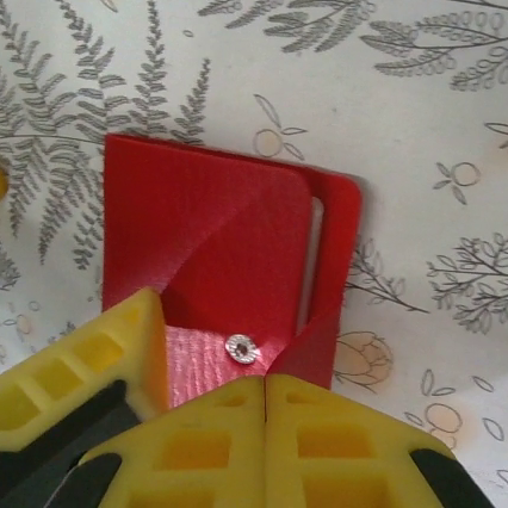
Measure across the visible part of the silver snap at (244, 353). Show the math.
Real size ≈ 1.0 cm
Edges: (231, 335), (252, 363)
Size in the image = √((252 − 231)² + (363 − 335)²) = 35 px
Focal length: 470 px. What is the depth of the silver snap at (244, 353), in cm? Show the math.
Distance from the camera = focal length × real size / size in the image = 470 × 1.0 / 35 = 13.4 cm
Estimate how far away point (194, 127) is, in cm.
14.1
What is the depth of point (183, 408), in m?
0.076
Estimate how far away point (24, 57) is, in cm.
17.1
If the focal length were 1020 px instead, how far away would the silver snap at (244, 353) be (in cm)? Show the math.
Distance from the camera = focal length × real size / size in the image = 1020 × 1.0 / 35 = 29.1 cm
